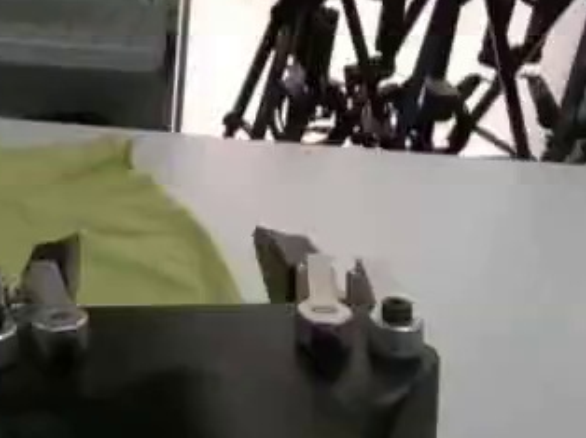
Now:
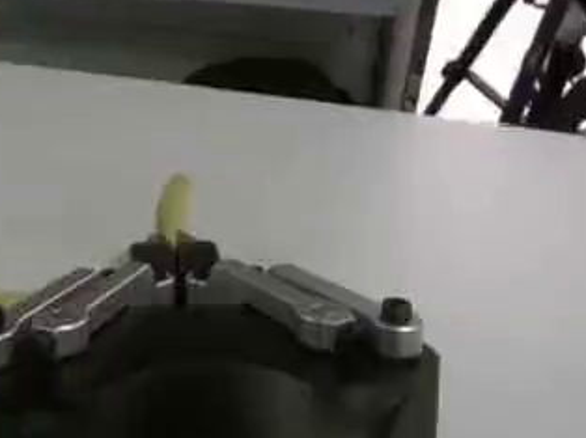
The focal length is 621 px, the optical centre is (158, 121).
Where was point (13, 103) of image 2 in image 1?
out of view
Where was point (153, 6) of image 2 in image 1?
out of view
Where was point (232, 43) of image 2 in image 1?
[46, 101]
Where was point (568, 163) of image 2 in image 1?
[175, 147]
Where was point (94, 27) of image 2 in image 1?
out of view
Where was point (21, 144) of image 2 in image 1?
out of view
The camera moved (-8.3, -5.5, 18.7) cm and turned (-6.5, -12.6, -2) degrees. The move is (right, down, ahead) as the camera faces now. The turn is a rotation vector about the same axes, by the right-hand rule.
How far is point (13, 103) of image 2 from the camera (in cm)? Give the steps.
Match in image 1: out of view, so can't triangulate
Depth ≈ 38.0 cm
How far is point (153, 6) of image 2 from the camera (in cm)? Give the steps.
Match in image 1: out of view, so can't triangulate
Depth ≈ 123.9 cm
